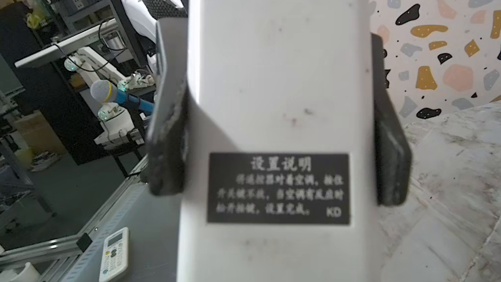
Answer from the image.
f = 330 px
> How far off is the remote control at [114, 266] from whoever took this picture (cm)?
59.2 centimetres
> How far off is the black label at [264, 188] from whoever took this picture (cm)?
8.1 centimetres
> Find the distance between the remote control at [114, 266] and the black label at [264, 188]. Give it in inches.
24.8 inches
